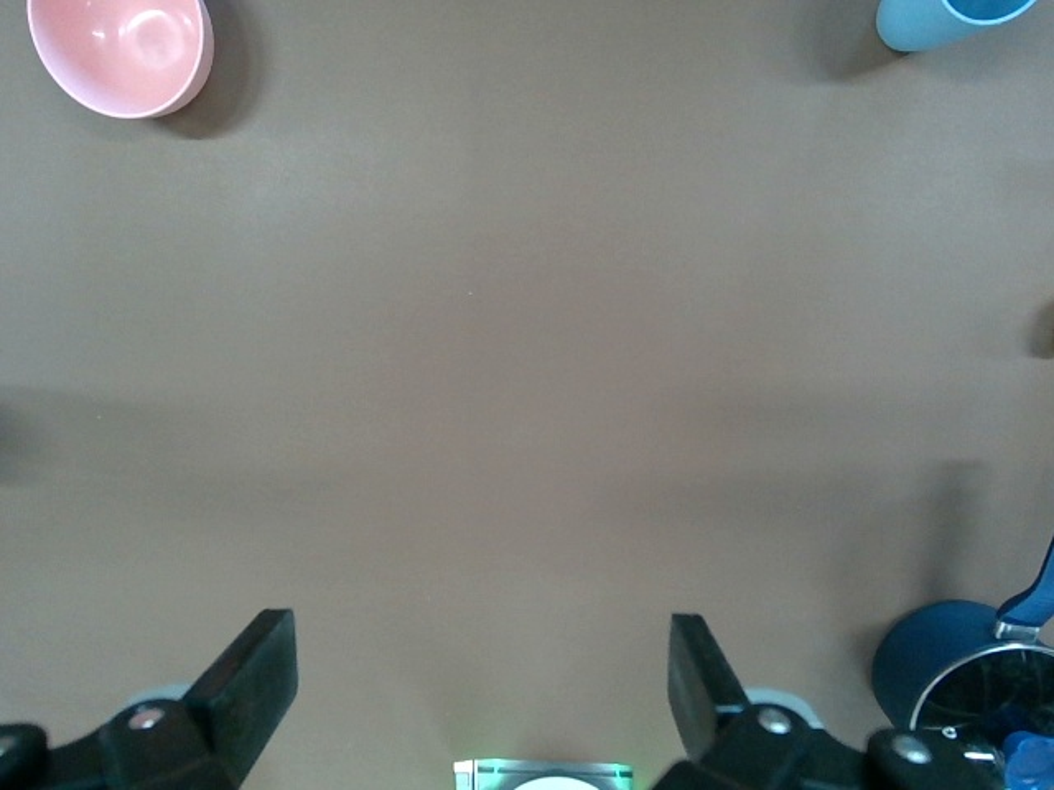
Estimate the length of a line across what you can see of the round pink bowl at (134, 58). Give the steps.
Physical size ≈ 13.0 cm
Edge pixels: (41, 59), (211, 59)
Size in pixels = 211 - 41 = 170 px
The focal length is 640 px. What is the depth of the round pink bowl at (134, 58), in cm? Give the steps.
Depth = focal length * physical size / size in pixels = 640 * 13.0 / 170 = 48.9 cm
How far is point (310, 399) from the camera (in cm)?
60.7
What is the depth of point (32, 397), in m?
0.617
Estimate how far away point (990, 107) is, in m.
0.526
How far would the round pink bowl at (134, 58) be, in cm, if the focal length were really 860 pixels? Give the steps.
Depth = focal length * physical size / size in pixels = 860 * 13.0 / 170 = 65.8 cm
